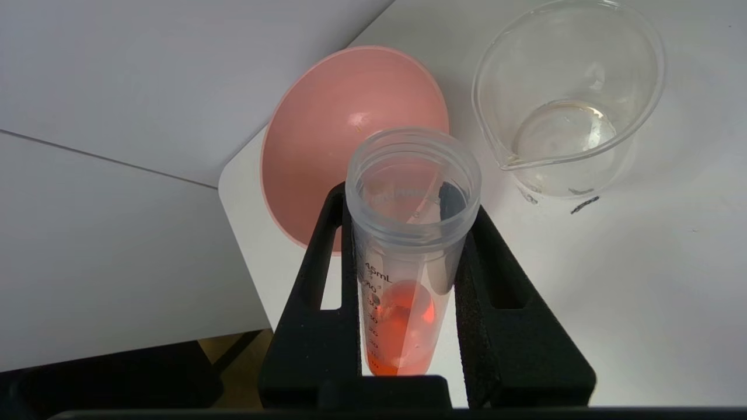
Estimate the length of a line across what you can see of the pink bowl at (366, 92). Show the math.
Actual span ≈ 14.6 cm
Opposite edges: (263, 193), (421, 66)
Span in the image = √((421 - 263)² + (193 - 66)²) = 203 px
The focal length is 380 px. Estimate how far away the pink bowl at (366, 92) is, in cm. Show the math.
Distance from the camera = focal length · actual span / span in the image = 380 · 14.6 / 203 = 27.3 cm
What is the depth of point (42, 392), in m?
0.635
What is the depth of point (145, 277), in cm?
52.4
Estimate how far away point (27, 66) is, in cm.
25.2
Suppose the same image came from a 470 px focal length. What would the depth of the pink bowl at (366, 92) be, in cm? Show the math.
Distance from the camera = focal length · actual span / span in the image = 470 · 14.6 / 203 = 33.8 cm
